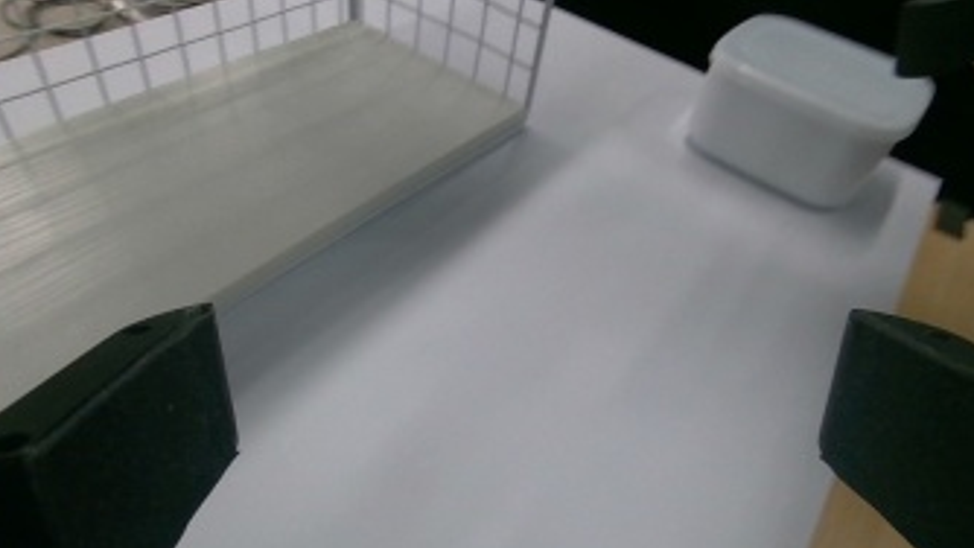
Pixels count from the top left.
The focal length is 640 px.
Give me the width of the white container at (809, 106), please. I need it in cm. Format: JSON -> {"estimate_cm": 11.5}
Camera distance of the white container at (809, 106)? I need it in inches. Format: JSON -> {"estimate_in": 14.4}
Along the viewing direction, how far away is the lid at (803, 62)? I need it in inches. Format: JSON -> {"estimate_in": 15.3}
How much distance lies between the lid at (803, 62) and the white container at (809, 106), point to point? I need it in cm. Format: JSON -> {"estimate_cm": 4.3}
